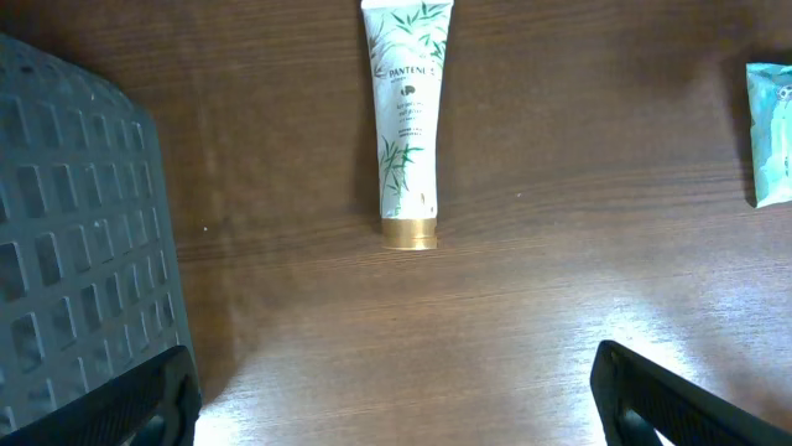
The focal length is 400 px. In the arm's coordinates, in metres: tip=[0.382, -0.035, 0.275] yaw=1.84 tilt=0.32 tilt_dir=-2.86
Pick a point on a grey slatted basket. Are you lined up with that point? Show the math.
Grey slatted basket: at (92, 302)
Spot straight below the gripper: (397, 225)
Gap right in the image ≈ -0.186 m
Gap up in the image ≈ -0.037 m
Image right, in the arm's axes = (cos(yaw), sin(yaw)) = (cos(1.84), sin(1.84)) = (-0.266, 0.964)
Image up, in the arm's axes = (-sin(yaw), cos(yaw)) = (-0.964, -0.266)
Move = gap right * image right + gap up * image up = -0.186 * (-0.266, 0.964) + (-0.037) * (-0.964, -0.266) = (0.085, -0.169) m
Goal = tip + move = (0.382, -0.035) + (0.085, -0.169) = (0.467, -0.204) m
Distance to move = sqrt(0.085^2 + (-0.169)^2) = 0.189 m
Lined up (within 0.02 m)? 0.189 >= 0.02, so no
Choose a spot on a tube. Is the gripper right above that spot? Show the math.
Tube: at (408, 24)
Spot straight below the gripper: (397, 225)
Gap right in the image ≈ 0.008 m
Gap up in the image ≈ 0.165 m
Image right, in the arm's axes = (cos(yaw), sin(yaw)) = (cos(1.84), sin(1.84)) = (-0.266, 0.964)
Image up, in the arm's axes = (-sin(yaw), cos(yaw)) = (-0.964, -0.266)
Move = gap right * image right + gap up * image up = 0.008 * (-0.266, 0.964) + 0.165 * (-0.964, -0.266) = (-0.161, -0.036) m
Goal = tip + move = (0.382, -0.035) + (-0.161, -0.036) = (0.221, -0.071) m
Distance to move = sqrt((-0.161)^2 + (-0.036)^2) = 0.165 m
Lined up (within 0.02 m)? 0.165 >= 0.02, so no
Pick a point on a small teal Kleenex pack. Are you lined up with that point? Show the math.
Small teal Kleenex pack: at (769, 76)
Spot straight below the gripper: (397, 225)
Gap right in the image ≈ 0.321 m
Gap up in the image ≈ 0.129 m
Image right, in the arm's axes = (cos(yaw), sin(yaw)) = (cos(1.84), sin(1.84)) = (-0.266, 0.964)
Image up, in the arm's axes = (-sin(yaw), cos(yaw)) = (-0.964, -0.266)
Move = gap right * image right + gap up * image up = 0.321 * (-0.266, 0.964) + 0.129 * (-0.964, -0.266) = (-0.210, 0.275) m
Goal = tip + move = (0.382, -0.035) + (-0.210, 0.275) = (0.172, 0.240) m
Distance to move = sqrt((-0.210)^2 + 0.275^2) = 0.346 m
Lined up (within 0.02 m)? 0.346 >= 0.02, so no
